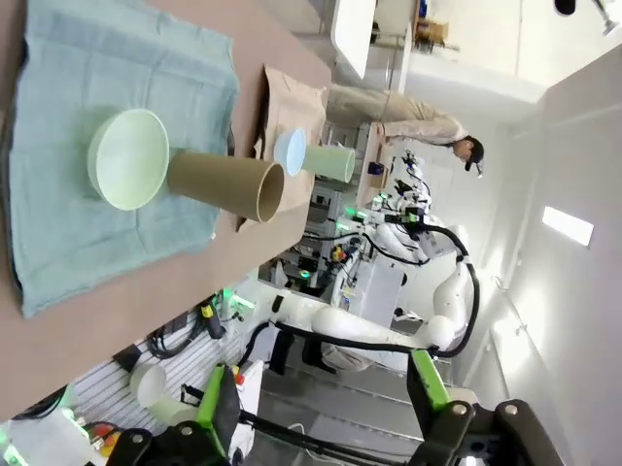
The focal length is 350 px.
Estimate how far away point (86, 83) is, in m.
0.315
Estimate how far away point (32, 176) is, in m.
0.291
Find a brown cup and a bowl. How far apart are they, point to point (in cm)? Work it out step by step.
Brown cup: at (245, 186), depth ~ 44.1 cm
Bowl: at (128, 149), depth ~ 40.4 cm
Offset across the image ~ 15.8 cm
Depth offset = 44.1 - 40.4 = 3.7 cm
Distance = sqrt(offset across the image**2 + depth offset**2) = sqrt(15.8**2 + 3.7**2) = 16.2 cm
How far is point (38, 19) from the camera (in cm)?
21.4
